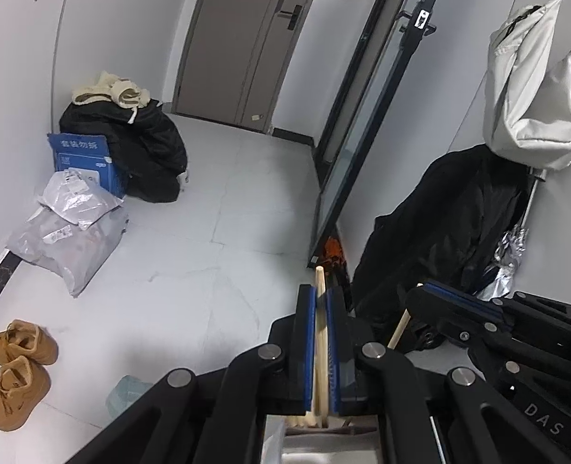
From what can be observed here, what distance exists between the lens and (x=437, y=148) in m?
0.668

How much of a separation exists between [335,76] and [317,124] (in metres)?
0.436

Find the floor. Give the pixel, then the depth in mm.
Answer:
[225, 242], 1146 mm

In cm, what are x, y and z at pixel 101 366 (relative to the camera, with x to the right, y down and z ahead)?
(-51.0, 36.1, 60.2)

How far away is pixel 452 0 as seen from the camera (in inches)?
22.63

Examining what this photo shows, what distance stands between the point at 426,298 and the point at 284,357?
9.0 cm

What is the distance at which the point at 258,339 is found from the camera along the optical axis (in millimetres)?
840

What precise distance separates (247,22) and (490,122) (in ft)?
6.879

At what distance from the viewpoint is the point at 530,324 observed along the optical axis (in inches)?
4.23

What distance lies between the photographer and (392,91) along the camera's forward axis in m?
0.711

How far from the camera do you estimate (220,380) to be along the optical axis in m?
0.071

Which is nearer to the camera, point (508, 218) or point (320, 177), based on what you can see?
point (508, 218)

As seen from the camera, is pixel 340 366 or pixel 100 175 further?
pixel 100 175

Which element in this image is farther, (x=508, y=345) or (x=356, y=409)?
(x=508, y=345)

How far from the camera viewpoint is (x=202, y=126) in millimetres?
2066

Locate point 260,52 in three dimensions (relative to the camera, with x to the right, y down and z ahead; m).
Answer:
(-0.223, -1.356, 1.887)

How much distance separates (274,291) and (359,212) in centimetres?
45.1

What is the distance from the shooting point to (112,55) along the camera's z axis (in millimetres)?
1020
